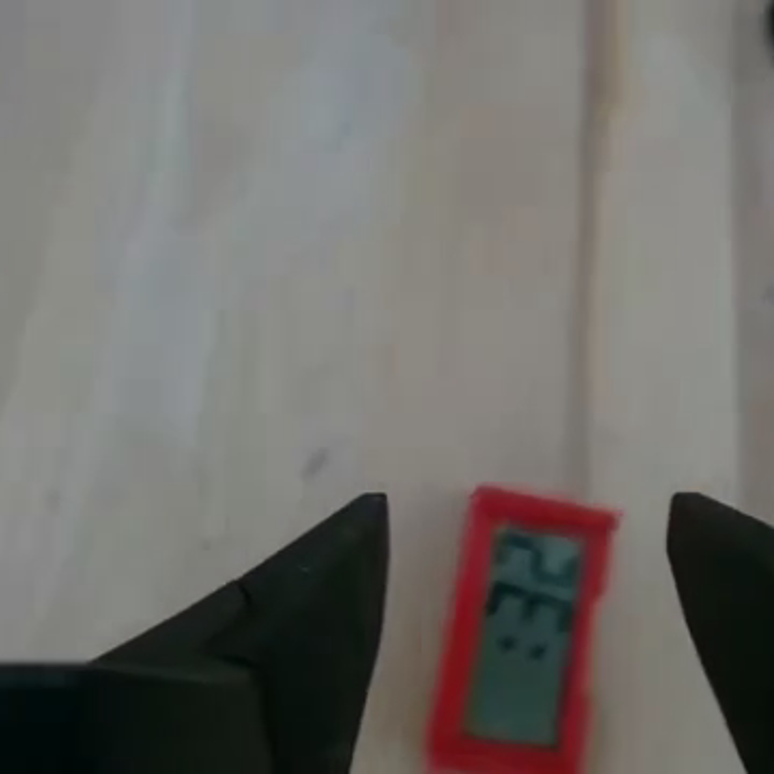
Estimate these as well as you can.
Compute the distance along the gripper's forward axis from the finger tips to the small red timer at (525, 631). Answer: Approx. 0.029 m.
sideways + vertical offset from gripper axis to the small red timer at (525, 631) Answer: 0.004 m right and 0.046 m down.
